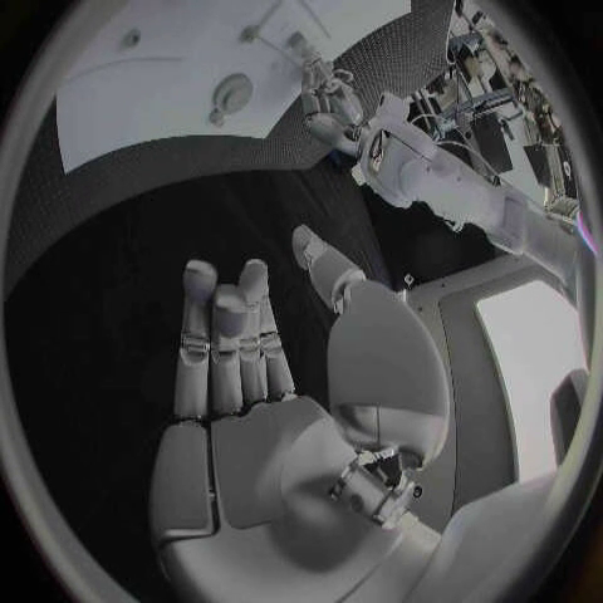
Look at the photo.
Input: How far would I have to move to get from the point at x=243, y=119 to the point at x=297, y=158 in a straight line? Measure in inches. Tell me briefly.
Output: Somewhere around 13.7 inches.
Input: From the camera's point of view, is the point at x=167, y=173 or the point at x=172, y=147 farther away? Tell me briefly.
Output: Probably the point at x=167, y=173.
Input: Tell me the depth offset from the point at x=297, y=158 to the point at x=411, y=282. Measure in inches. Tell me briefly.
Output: 88.7 inches farther.
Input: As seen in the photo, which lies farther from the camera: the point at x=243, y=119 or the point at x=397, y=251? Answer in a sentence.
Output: The point at x=397, y=251 lies farther out.
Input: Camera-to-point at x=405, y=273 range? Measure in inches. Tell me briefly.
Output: Looks like 109.3 inches.
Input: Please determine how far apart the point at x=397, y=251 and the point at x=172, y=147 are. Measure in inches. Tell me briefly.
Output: 127.4 inches
